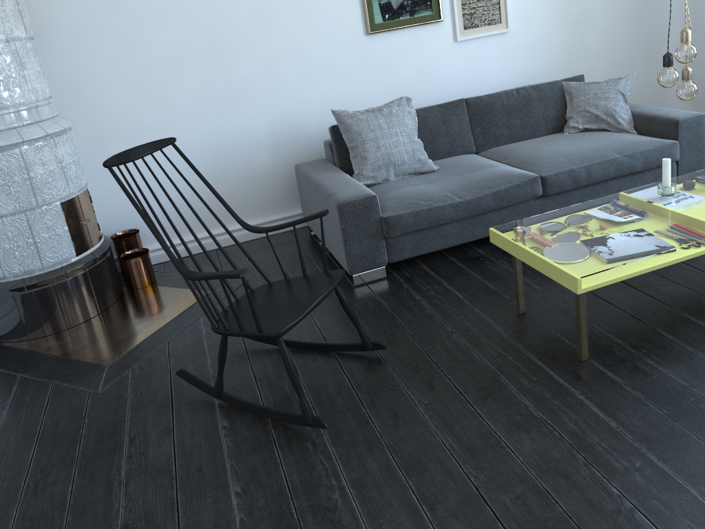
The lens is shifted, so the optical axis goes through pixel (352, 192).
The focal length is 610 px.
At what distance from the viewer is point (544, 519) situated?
1.67 m

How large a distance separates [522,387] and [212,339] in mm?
1475

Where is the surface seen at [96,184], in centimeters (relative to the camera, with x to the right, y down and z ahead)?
(-160, -5, 378)

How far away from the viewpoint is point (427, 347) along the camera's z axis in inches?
101

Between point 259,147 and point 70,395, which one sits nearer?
point 70,395

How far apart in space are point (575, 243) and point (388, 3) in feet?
27.6

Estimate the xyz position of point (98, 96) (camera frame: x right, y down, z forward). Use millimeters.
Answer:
(-1536, -577, 3670)

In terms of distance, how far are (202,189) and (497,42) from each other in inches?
92.0

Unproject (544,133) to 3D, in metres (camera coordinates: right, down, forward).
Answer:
(1.32, -0.41, 4.17)

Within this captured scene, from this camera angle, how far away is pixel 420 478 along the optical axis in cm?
188

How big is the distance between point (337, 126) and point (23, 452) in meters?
2.36

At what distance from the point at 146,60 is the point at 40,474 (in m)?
2.38

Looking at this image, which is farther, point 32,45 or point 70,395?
point 32,45

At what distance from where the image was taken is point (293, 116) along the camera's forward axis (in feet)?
13.3

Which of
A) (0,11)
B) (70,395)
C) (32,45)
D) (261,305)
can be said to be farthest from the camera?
(32,45)

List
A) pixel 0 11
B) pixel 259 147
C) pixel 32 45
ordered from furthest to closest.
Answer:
1. pixel 259 147
2. pixel 32 45
3. pixel 0 11

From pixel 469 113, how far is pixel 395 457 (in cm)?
256

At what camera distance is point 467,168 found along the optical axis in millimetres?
3646

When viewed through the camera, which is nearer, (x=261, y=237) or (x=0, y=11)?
(x=0, y=11)

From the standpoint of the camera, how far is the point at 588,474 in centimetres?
179

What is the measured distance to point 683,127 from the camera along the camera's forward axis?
3629 millimetres

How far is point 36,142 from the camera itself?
3.08 meters

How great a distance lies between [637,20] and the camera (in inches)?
186
